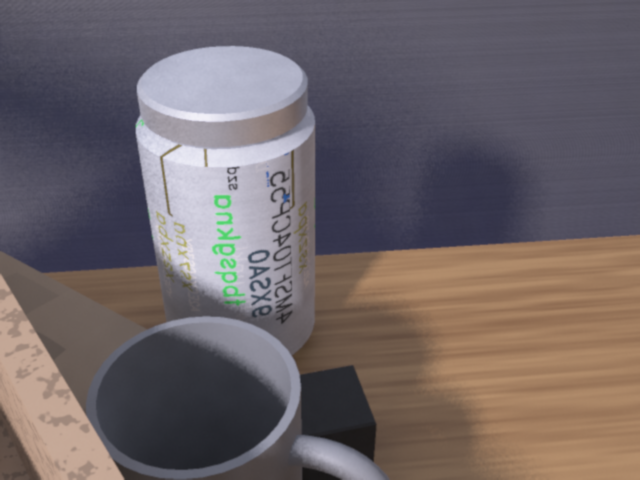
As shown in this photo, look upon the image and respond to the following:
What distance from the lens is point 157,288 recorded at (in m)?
0.41

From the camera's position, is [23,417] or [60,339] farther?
[60,339]

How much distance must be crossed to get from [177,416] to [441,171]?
607 millimetres

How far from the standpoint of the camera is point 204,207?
0.968 ft

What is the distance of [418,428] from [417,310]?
79 mm

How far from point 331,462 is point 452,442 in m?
0.12

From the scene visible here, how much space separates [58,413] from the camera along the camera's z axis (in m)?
0.18

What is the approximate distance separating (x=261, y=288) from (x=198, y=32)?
458mm

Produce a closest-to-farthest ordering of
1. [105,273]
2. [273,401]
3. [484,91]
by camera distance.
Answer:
[273,401] < [105,273] < [484,91]

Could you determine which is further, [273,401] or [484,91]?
[484,91]

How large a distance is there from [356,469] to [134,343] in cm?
8.6

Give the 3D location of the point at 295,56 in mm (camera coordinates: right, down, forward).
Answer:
(-25, -184, 740)

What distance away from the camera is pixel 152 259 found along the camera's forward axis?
2.855 ft

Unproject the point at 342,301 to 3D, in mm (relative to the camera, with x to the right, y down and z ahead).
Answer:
(12, 33, 401)

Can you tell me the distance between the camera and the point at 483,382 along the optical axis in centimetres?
35.5

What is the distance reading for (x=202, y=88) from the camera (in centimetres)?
29.3

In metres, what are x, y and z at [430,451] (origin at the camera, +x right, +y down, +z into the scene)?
(0.048, 0.092, 0.323)

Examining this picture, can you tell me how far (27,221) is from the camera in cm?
82.0

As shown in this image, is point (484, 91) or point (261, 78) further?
point (484, 91)

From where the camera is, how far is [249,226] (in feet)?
0.99

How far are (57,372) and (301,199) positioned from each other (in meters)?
0.14

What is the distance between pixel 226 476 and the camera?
0.696 feet

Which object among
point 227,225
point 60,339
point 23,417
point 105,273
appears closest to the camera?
point 23,417
